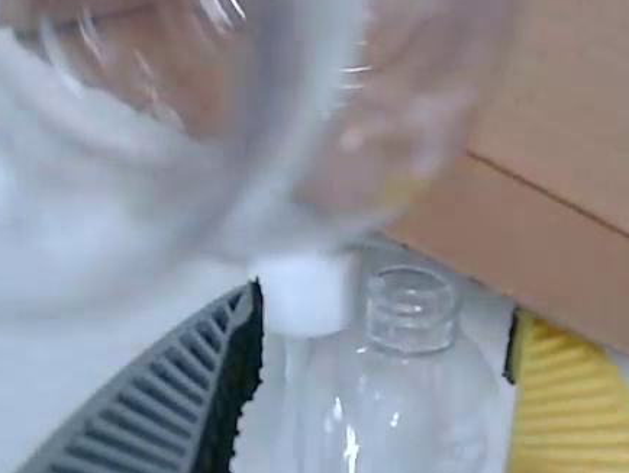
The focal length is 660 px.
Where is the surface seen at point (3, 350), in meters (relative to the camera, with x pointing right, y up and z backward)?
(-0.080, -0.029, -0.171)

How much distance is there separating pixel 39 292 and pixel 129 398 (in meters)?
0.090

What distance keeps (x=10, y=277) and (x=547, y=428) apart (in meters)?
0.138

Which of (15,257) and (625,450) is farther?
(15,257)

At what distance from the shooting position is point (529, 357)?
4.37 inches

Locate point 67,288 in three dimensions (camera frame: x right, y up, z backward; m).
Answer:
(-0.065, -0.014, -0.175)

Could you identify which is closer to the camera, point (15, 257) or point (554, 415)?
point (554, 415)

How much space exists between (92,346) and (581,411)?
4.70 inches

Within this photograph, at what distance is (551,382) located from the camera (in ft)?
0.345

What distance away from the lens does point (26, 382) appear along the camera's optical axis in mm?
173

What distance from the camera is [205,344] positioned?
11.1 cm

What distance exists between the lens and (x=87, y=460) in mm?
88

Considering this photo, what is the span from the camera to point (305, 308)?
0.434ft

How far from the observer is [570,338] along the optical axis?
0.374ft

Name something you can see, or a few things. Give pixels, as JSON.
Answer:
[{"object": "clear bottle", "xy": [393, 422]}]

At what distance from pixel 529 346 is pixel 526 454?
0.080ft

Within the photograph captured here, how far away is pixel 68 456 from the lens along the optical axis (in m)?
0.088
